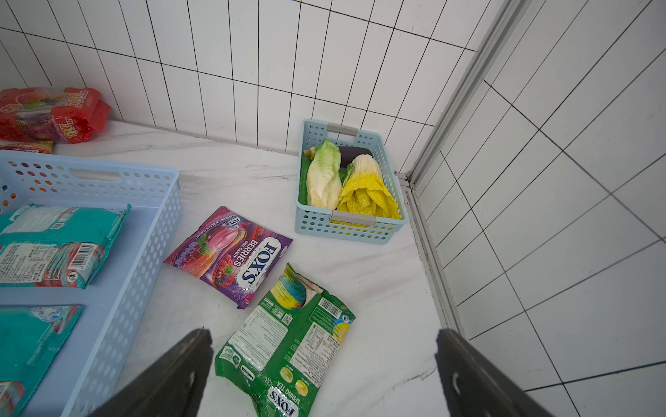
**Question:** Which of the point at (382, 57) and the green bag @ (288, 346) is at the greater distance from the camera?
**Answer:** The point at (382, 57).

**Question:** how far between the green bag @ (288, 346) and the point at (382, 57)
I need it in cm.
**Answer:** Approx. 53.4 cm.

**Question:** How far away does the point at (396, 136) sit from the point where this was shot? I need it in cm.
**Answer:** Approx. 61.7 cm.

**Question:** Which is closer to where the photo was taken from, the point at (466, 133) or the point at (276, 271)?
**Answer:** The point at (276, 271).

